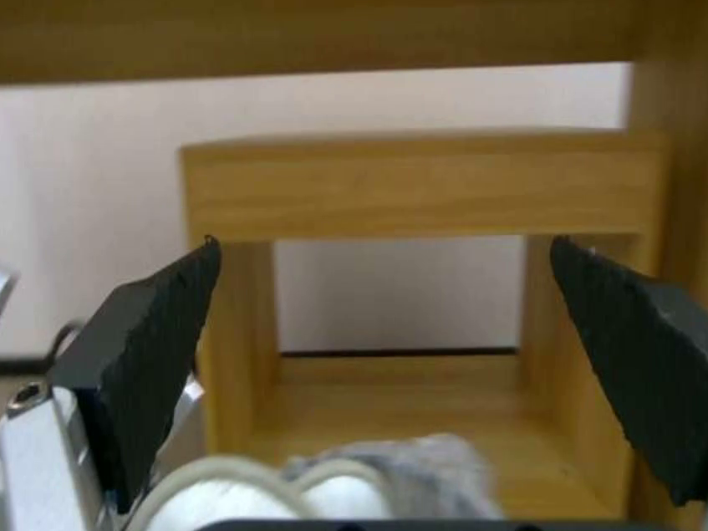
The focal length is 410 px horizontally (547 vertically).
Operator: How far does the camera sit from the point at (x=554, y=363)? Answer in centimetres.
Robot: 67 centimetres
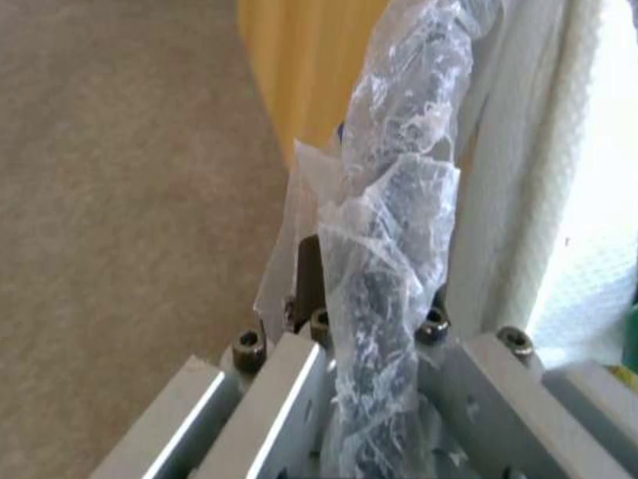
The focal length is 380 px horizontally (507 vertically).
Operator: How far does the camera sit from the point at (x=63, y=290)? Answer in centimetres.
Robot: 30 centimetres
